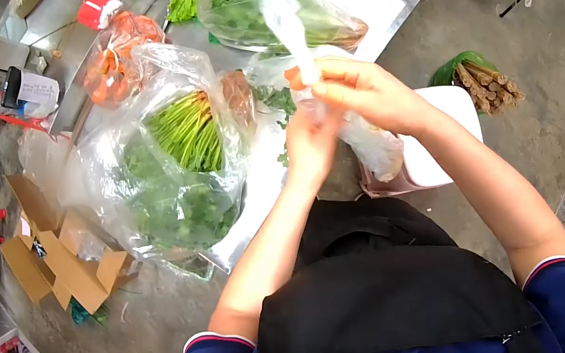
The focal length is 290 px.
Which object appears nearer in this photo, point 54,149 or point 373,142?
point 373,142

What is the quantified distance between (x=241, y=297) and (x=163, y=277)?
1343 mm

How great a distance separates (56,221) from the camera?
4.015ft

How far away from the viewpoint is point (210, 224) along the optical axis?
541 millimetres

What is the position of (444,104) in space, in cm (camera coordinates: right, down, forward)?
(50.6, -23.6, 79.5)

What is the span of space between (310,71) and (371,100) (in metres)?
0.06

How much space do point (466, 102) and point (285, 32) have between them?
31.59 inches

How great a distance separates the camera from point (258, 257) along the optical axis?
33.1 centimetres

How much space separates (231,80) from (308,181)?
336 mm

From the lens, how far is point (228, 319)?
11.92 inches

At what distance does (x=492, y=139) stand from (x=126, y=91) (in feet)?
6.03

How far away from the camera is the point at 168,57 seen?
1.378 ft

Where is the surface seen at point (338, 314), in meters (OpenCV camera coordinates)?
(0.042, 0.107, 0.205)

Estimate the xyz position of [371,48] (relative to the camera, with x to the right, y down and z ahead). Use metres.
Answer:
(0.203, -0.306, 0.619)

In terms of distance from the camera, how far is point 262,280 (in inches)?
12.78

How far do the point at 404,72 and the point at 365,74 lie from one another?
4.125 ft

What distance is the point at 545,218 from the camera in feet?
0.67

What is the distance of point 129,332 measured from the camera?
1535 mm

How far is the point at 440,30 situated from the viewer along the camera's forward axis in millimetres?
1307
